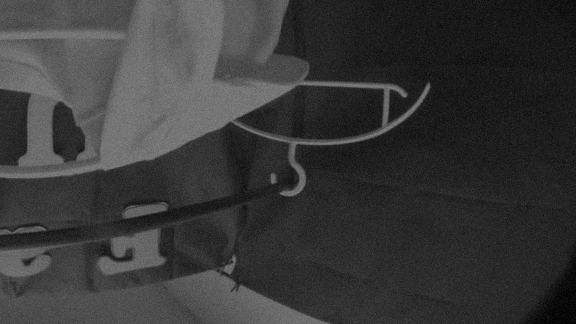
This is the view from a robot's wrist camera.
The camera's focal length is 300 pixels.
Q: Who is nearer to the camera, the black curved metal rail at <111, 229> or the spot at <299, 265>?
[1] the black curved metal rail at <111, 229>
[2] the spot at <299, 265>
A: 1
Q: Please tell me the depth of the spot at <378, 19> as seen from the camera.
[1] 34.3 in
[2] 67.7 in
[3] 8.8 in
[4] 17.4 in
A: 1
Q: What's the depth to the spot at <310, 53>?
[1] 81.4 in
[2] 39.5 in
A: 2
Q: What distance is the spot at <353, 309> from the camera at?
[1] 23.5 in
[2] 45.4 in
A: 2
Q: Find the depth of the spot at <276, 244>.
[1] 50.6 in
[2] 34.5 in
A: 1
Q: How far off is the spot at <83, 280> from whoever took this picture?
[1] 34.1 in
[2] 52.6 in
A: 1
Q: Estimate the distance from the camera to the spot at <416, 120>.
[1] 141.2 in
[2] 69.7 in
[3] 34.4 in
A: 3
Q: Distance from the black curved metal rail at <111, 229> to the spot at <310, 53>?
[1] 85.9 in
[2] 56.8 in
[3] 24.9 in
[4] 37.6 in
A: 4
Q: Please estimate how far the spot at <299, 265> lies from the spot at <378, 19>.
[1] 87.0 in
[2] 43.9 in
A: 2
